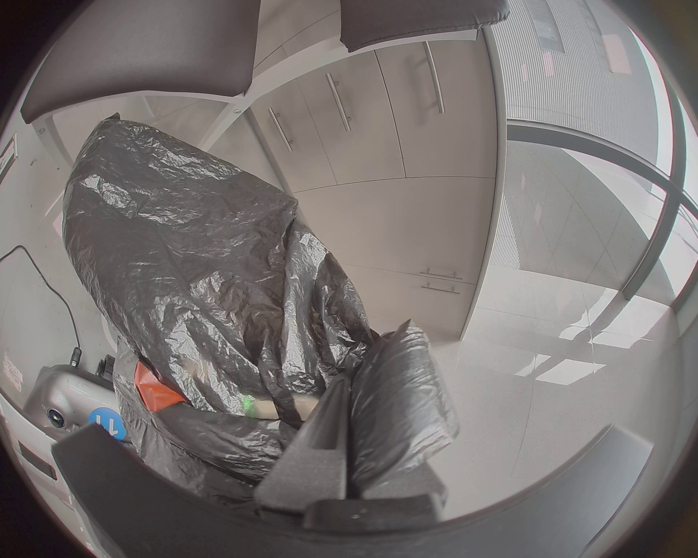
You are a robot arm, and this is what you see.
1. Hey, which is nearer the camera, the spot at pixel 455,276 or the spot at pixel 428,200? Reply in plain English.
The spot at pixel 428,200 is closer.
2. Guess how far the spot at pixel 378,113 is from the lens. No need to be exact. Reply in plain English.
The depth is 34 centimetres.
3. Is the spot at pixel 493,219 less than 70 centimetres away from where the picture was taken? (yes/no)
yes
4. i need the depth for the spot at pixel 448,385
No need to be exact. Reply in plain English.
Estimated at 72 centimetres.
